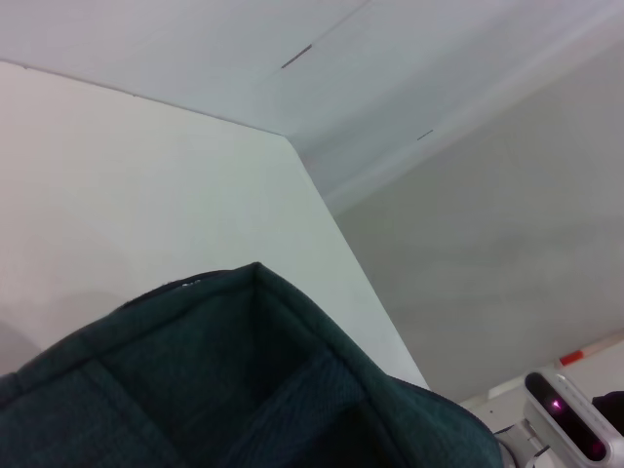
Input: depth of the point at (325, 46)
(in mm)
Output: Roughly 677 mm from the viewpoint.
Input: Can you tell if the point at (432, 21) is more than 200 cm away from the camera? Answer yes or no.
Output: No
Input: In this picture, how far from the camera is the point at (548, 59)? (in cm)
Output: It's 116.1 cm away.
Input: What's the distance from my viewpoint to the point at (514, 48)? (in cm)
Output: The point at (514, 48) sits about 100.3 cm away.
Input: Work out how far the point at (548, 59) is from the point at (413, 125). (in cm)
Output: Straight line: 28.7 cm.
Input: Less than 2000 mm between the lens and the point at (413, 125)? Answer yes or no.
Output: Yes
